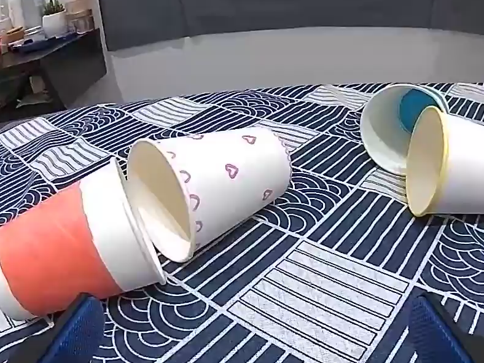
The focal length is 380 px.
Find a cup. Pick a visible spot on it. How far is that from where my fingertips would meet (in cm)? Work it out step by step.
Where the fingertips would meet: at (253, 289), depth ~ 13.1 cm
Cup: at (198, 185), depth ~ 20.0 cm
Ahead = object depth - fingertip depth = 20.0 - 13.1 = 6.9 cm
Right of the fingertips ~ -2.9 cm
Down from the fingertips ~ -3.8 cm
Distance = sqrt(ahead**2 + right**2 + down**2) = sqrt(6.9**2 + (-2.9)**2 + (-3.8)**2) = 8.4 cm
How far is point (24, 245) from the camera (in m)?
0.16
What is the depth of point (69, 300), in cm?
17.6
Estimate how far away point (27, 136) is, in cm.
44.2
